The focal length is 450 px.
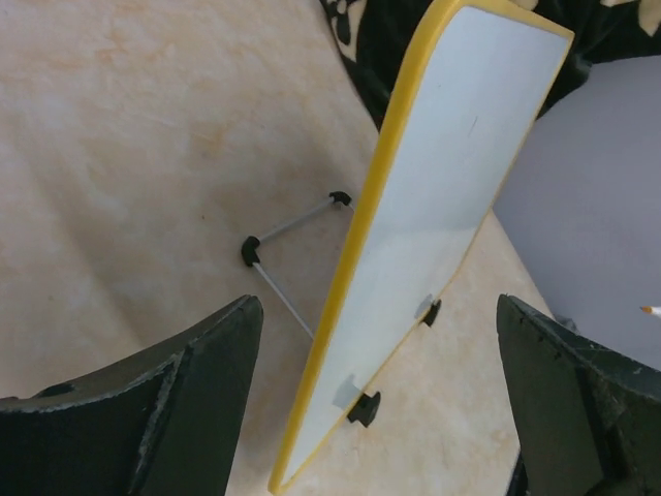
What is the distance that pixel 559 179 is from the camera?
30.58 inches

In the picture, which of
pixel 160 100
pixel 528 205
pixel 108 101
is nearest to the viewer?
pixel 108 101

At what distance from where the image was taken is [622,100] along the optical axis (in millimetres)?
686

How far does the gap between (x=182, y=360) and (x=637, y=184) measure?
842mm

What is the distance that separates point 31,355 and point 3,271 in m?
0.05

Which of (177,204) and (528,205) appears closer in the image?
(177,204)

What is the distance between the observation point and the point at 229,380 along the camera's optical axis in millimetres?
118

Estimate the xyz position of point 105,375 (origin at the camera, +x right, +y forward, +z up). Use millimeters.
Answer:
(-40, 83, -23)

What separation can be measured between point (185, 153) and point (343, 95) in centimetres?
28.6

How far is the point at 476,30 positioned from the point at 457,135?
0.06 m

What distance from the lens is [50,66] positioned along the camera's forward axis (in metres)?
0.32

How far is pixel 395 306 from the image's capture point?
0.29 m

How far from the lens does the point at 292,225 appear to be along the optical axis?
16.15 inches

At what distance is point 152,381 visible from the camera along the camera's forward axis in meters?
0.08

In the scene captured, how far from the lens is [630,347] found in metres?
0.80

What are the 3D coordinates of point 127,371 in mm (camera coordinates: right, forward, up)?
(-36, 84, -22)

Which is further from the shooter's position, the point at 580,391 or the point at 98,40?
the point at 98,40

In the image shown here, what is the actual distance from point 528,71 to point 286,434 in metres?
0.26

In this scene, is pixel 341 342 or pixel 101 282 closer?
pixel 341 342

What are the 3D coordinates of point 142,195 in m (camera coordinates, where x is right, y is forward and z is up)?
(-0.128, 0.319, 0.036)

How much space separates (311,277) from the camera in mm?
399

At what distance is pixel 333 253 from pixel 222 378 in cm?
32.2

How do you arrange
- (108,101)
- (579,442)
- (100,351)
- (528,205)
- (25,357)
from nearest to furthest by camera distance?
(579,442)
(25,357)
(100,351)
(108,101)
(528,205)
